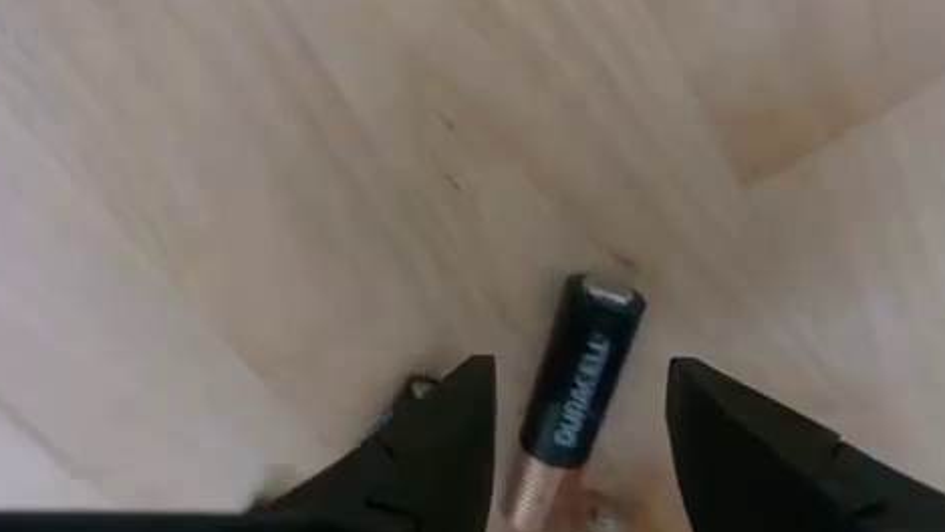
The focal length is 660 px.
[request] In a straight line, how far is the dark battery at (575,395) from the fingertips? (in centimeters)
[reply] about 0.5 cm
